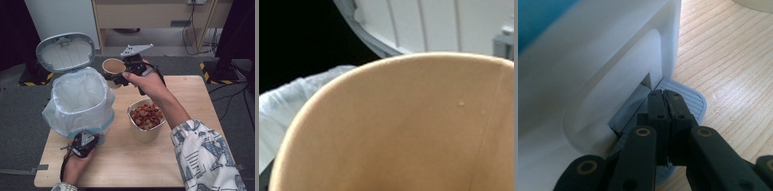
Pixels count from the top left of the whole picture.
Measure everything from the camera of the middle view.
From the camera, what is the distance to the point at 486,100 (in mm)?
105

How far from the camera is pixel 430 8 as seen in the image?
241 mm

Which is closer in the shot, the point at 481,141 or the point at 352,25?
the point at 481,141

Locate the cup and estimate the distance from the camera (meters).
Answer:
(509, 154), 0.106 meters

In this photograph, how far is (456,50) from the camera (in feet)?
0.811

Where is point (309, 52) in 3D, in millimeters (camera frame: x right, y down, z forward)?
(-272, -151, 1251)

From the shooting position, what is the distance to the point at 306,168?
8.1cm

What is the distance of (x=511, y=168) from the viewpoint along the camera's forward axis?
107 mm

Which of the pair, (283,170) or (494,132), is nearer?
(283,170)

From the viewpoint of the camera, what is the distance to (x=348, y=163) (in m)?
0.103

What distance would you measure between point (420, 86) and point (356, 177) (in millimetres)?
37

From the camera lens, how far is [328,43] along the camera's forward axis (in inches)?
49.48

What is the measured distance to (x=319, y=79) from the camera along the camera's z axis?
1.034 feet

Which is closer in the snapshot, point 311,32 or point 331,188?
point 331,188

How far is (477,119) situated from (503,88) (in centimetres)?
1.8

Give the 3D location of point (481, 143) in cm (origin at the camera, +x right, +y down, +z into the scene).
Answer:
(3.4, 1.7, 11.7)

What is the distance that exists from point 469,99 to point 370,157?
38 mm

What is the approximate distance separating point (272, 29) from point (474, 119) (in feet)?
3.766
